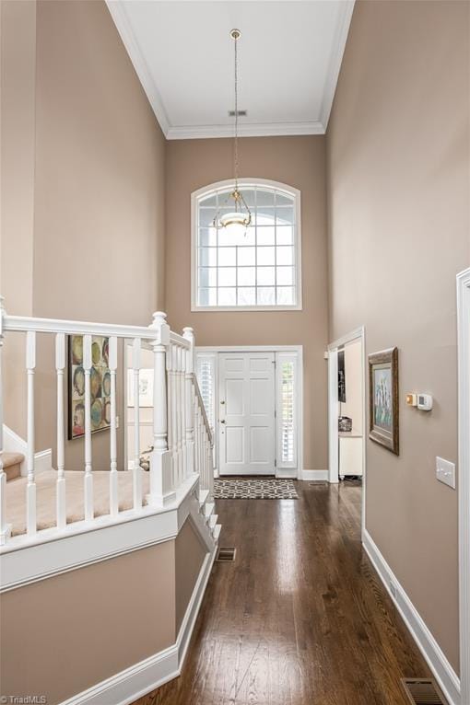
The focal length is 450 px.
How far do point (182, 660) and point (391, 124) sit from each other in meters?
3.77

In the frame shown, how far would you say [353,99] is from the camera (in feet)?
15.5

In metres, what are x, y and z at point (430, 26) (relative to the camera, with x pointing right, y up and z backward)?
(1.09, 1.82, -2.50)

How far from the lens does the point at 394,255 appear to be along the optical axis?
10.6 feet

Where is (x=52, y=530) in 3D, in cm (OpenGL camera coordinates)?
(-79, -77, -195)

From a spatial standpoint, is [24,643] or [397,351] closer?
[24,643]

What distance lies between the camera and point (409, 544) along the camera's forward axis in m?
2.88

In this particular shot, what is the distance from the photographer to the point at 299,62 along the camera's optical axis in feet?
18.4

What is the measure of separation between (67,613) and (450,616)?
1.83 metres

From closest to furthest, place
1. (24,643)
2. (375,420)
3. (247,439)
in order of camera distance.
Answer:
(24,643) → (375,420) → (247,439)

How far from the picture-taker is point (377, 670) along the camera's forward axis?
241 centimetres

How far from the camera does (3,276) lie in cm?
297

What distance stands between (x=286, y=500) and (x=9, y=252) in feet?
14.2

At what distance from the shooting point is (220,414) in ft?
23.1

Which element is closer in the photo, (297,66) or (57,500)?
(57,500)

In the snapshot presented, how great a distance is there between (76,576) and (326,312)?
5598mm

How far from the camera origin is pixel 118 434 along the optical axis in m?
4.79

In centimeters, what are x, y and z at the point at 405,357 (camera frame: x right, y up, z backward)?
(115, -3, -303)

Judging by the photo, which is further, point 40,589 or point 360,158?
point 360,158

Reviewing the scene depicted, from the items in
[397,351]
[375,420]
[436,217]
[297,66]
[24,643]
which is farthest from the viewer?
[297,66]

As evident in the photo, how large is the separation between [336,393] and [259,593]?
3.88 m

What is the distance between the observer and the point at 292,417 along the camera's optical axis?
700cm

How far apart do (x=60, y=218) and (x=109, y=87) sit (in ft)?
6.53
